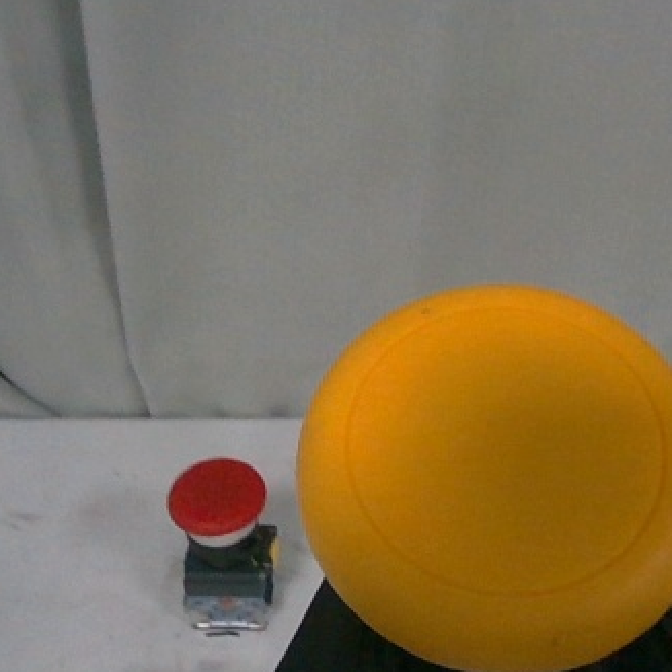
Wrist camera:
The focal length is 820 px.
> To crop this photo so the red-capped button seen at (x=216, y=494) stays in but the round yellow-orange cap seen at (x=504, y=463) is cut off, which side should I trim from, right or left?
right
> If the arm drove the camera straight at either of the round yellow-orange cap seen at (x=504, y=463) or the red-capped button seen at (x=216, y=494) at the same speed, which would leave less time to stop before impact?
the round yellow-orange cap
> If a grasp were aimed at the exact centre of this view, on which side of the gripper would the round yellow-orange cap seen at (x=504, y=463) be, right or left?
right
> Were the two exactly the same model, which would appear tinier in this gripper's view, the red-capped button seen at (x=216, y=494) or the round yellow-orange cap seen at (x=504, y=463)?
the red-capped button
